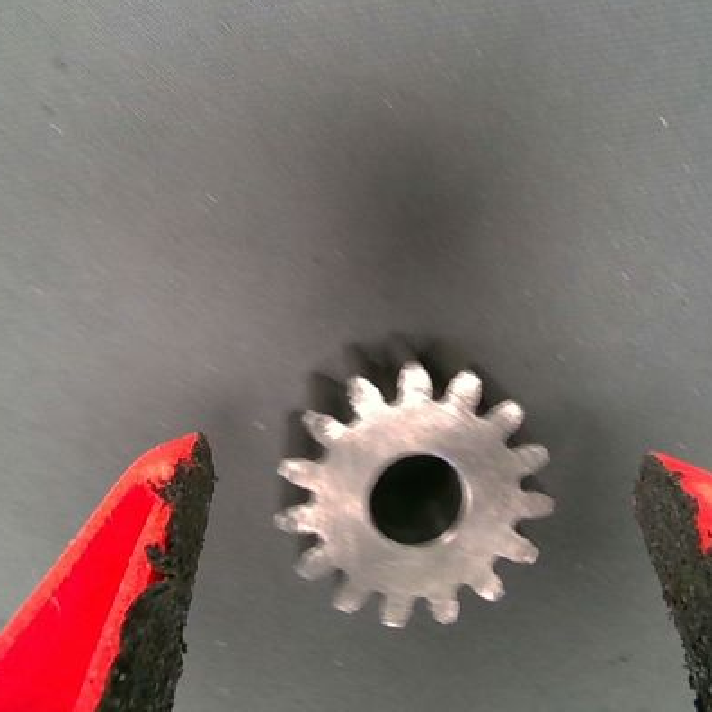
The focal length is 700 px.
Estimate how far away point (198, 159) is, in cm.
11.9
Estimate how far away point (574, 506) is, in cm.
13.3
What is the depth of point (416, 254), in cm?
12.4
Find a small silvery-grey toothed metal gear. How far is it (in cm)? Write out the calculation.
Location: (418, 502)
Opposite edges: (356, 379), (459, 586)
Apparent size = sqrt((459 - 356)**2 + (586 - 379)**2) = 231 px
Actual size ~ 3.9 cm
Depth = focal length * actual size / apparent size = 700 * 3.9 / 231 = 11.8 cm
